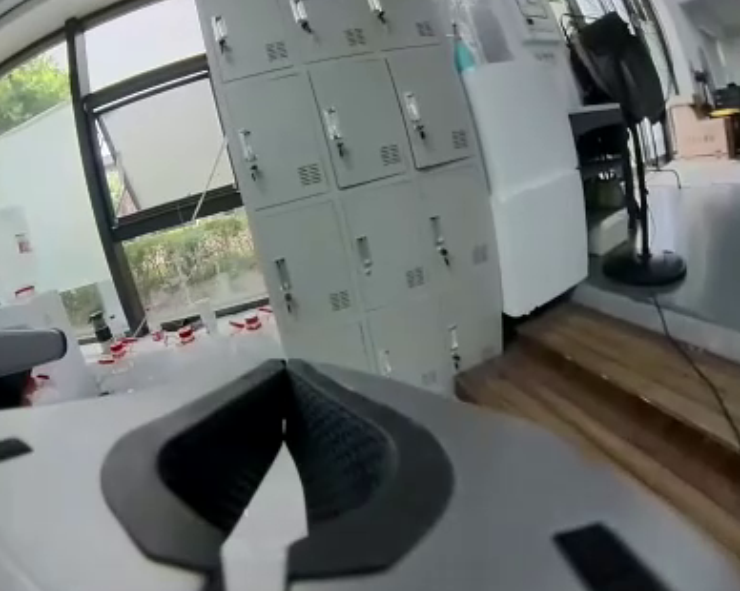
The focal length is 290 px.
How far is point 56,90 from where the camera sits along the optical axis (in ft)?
2.566

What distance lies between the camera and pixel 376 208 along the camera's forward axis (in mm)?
968

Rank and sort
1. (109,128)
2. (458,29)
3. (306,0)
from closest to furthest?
1. (306,0)
2. (458,29)
3. (109,128)

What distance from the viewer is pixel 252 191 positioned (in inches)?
32.20

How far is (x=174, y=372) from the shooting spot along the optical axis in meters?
1.137

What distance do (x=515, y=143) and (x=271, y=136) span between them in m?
0.930

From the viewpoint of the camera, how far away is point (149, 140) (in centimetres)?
115.5

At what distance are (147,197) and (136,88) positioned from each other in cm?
68.2

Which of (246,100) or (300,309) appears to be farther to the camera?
(300,309)

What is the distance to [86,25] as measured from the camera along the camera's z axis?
701mm

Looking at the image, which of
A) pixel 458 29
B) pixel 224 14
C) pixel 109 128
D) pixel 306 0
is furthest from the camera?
pixel 109 128

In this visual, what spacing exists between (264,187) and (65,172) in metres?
1.511

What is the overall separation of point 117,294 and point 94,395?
2.036 ft

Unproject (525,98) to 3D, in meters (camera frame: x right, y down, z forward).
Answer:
(0.679, -0.734, 0.978)

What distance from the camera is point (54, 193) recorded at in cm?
100.4

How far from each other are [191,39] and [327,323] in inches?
70.82

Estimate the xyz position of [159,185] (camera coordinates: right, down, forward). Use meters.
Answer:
(-1.191, -0.591, 1.262)

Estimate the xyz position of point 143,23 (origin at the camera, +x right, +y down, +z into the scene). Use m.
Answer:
(-1.306, -1.639, 0.878)

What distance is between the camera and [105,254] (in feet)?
4.001

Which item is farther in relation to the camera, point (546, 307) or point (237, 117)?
point (546, 307)

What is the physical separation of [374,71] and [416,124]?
0.241 m

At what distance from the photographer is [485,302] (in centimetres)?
123.6

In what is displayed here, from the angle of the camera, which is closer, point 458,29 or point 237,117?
point 237,117
